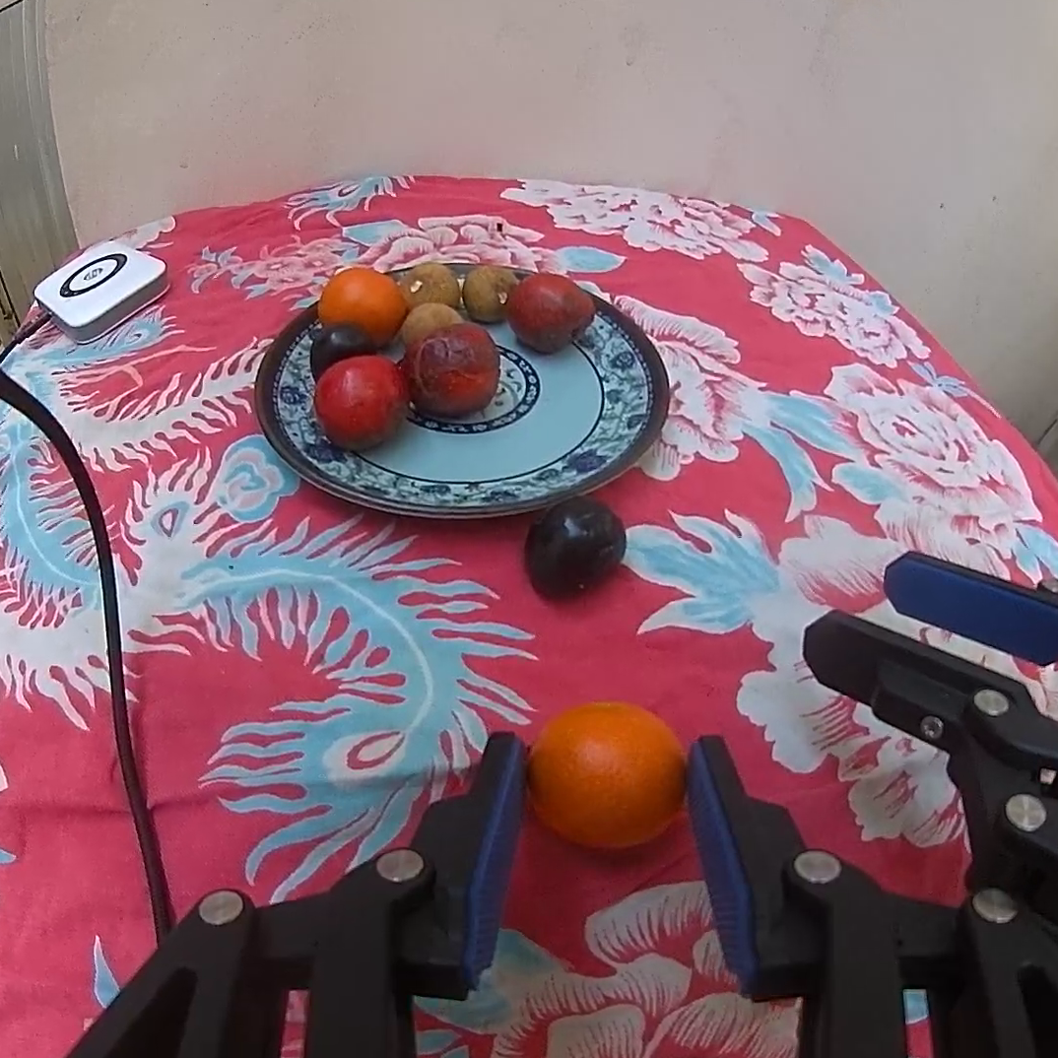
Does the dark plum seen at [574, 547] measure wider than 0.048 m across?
no

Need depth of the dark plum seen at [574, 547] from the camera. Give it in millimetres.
Close to 156 mm.

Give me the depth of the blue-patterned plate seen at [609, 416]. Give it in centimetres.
21.0 cm.

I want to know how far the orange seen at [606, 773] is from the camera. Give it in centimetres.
It's about 11.5 cm away.

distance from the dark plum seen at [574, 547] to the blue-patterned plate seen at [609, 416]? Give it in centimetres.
I'd say 7.6 cm.

